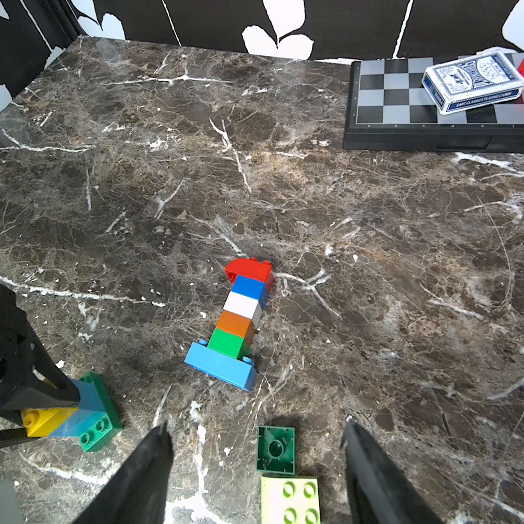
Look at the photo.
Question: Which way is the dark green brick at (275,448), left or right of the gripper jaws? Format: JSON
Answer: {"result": "right"}

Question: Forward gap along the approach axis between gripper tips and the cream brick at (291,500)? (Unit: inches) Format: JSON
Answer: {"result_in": 2.8}

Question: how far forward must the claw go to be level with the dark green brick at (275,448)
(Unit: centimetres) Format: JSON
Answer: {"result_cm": 9.9}

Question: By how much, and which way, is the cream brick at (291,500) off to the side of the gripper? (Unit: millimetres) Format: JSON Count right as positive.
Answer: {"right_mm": 28}

